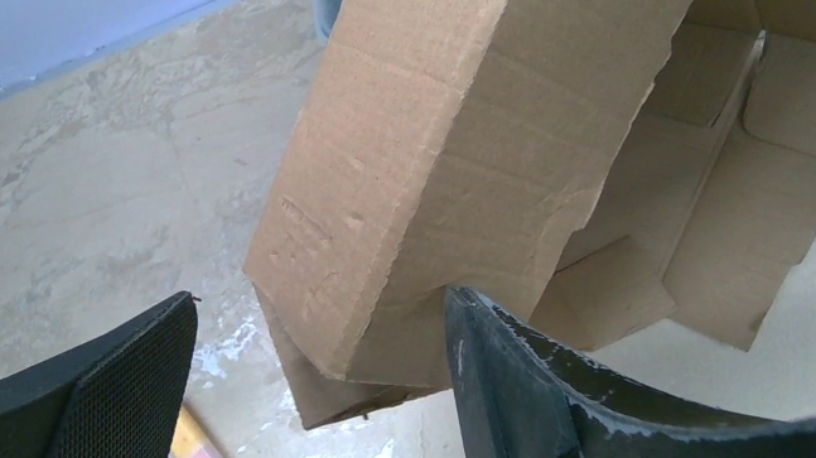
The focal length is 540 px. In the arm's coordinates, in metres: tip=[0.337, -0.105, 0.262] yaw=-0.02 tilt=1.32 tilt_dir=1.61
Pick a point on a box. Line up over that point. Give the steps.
Box: at (472, 176)
Spot straight below the gripper: (327, 296)
Offset right in the picture ~ 0.043 m
Offset up in the picture ~ 0.024 m
Picture right, in the arm's axes = (cos(yaw), sin(yaw)) = (cos(-0.02), sin(-0.02)) = (1.000, -0.020)
Picture up, in the arm's axes = (-sin(yaw), cos(yaw)) = (0.020, 1.000)
Move = offset right * picture right + offset up * picture up = 0.043 * (1.000, -0.020) + 0.024 * (0.020, 1.000) = (0.043, 0.023) m
Target = tip + move = (0.337, -0.105) + (0.043, 0.023) = (0.380, -0.082) m
Distance to move = sqrt(0.043**2 + 0.023**2) = 0.049 m
Lined up before moving (within 0.02 m)? 0.049 >= 0.02, so no
